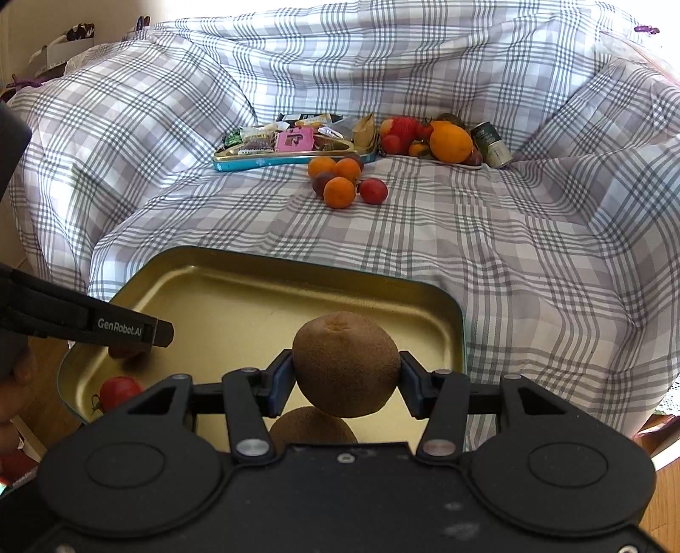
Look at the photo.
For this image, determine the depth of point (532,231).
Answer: 345 millimetres
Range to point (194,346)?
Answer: 251 millimetres
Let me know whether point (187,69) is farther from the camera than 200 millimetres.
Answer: yep
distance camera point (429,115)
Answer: 582 millimetres
